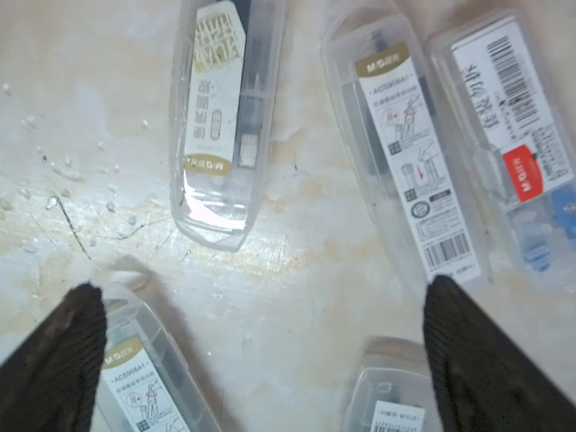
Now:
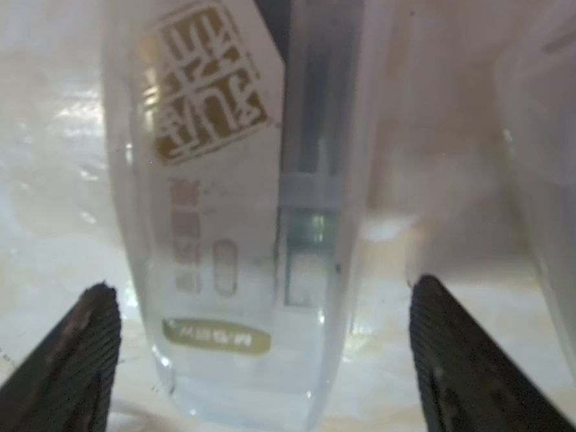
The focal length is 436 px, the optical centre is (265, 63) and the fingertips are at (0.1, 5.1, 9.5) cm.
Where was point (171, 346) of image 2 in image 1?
[185, 173]
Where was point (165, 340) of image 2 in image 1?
[185, 167]
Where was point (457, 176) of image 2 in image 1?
[313, 106]
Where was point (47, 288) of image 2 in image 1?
[111, 172]
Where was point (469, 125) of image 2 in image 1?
[316, 82]
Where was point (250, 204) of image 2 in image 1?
[229, 93]
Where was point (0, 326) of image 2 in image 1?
[76, 202]
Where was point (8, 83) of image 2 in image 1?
[122, 55]
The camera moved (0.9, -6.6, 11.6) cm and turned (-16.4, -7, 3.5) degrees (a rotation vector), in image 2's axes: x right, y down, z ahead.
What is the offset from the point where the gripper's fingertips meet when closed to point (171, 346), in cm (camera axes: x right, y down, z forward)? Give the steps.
In image 1: (185, 173)
Lens distortion: small
Without the rotation = (185, 173) rotated by (16.4, 7, -3.5) degrees = (244, 48)
Parallax in y = 48 - 346 = -298 px
Pixels from centre = 48 - 63 = -15 px
Depth = (focal length · move down - pixels from centre · move ahead) / parallax = (436 · (-6.6) - (-15) · 11.6) / (-298) = (-2877.6 - (-174)) / (-298) = -2703.6 / (-298) = 9.1 cm
Right of the camera ≈ -2.0 cm
Down from the camera ≈ 5.5 cm
From the fingertips = (right, down, depth) - fingertips = (-2.0, 5.5, 9.1) - (0.1, 5.1, 9.5) = (-2.1, 0.4, -0.4) cm
Between the fingers? maybe
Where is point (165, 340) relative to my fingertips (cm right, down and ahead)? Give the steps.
In image 1: (185, 167)
Lens distortion: small
Without the rotation = (185, 167) rotated by (16.4, 7, -3.5) degrees = (243, 43)
Parallax in y = 43 - 340 = -297 px
Pixels from centre = 43 - 63 = -20 px
Depth = (focal length · move down - pixels from centre · move ahead) / parallax = (436 · (-6.6) - (-20) · 11.6) / (-297) = (-2877.6 - (-232)) / (-297) = -2645.6 / (-297) = 8.9 cm
Right of the camera ≈ -2.1 cm
Down from the camera ≈ 5.3 cm
From the fingertips = (right, down, depth) - fingertips = (-2.1, 5.3, 8.9) - (0.1, 5.1, 9.5) = (-2.2, 0.2, -0.6) cm
Between the fingers? maybe
